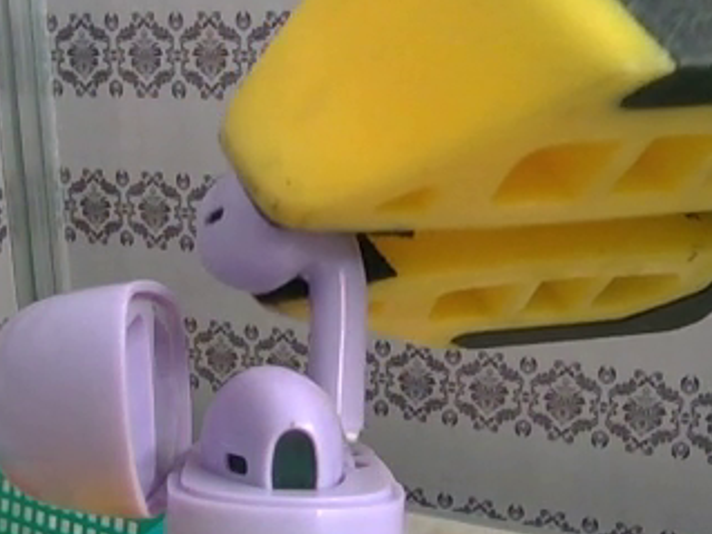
Compare the depth of the spot at pixel x=190, y=65 and the spot at pixel x=550, y=262; which is closer to the camera? Answer: the spot at pixel x=550, y=262
Give the depth of the spot at pixel x=501, y=354 relative to the camera. Answer in cm. A rough figure will do. Answer: 72 centimetres
How much distance separates the camera from the spot at pixel x=306, y=443? Answer in cm. A rough figure will do. Answer: 7 centimetres
Of the spot at pixel x=362, y=88 and the spot at pixel x=159, y=1, which lies nearer to the camera? Answer: the spot at pixel x=362, y=88
Looking at this photo, what's the depth of the spot at pixel x=90, y=229? Answer in cm. A rough figure will do. Answer: 79 centimetres
